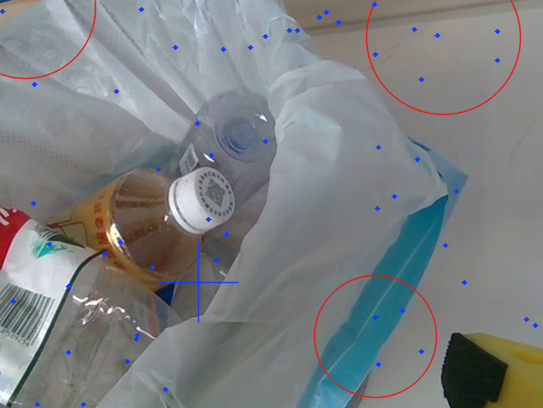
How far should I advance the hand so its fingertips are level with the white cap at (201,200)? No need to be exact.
0.13 metres.
